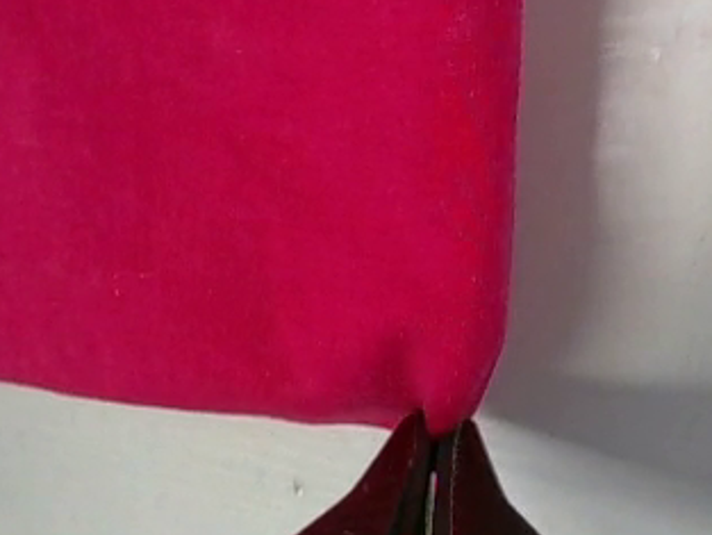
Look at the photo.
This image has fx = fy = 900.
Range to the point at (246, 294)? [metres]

0.164

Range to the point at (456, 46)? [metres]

0.131

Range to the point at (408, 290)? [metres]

0.148

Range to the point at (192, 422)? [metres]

0.190

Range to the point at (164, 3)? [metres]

0.151

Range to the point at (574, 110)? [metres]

0.130

